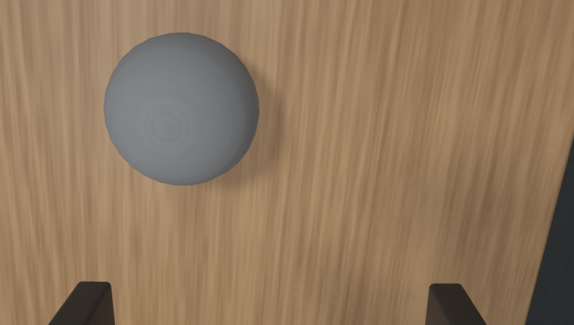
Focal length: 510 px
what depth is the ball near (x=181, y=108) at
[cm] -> approximately 19.3 centimeters
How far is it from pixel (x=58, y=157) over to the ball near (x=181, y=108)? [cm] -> approximately 11.1 centimeters
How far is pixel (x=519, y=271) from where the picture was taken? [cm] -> approximately 28.5 centimeters
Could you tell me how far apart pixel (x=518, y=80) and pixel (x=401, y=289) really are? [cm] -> approximately 12.8 centimeters
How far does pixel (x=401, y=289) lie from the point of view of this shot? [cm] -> approximately 28.9 centimeters
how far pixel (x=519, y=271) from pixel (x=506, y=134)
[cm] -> approximately 8.1 centimeters
